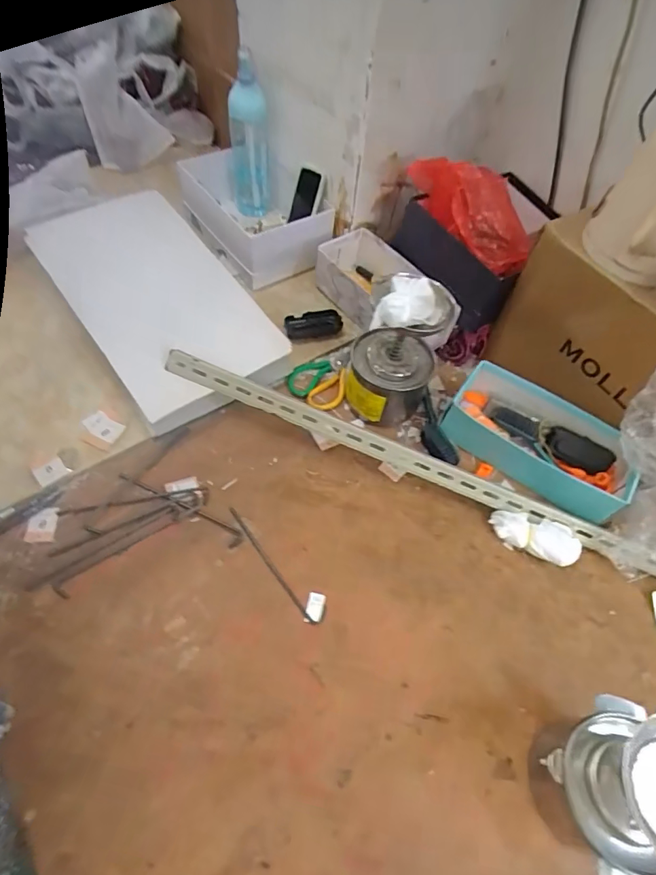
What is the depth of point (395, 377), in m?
0.795
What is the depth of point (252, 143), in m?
1.037
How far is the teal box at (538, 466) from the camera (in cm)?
81.8
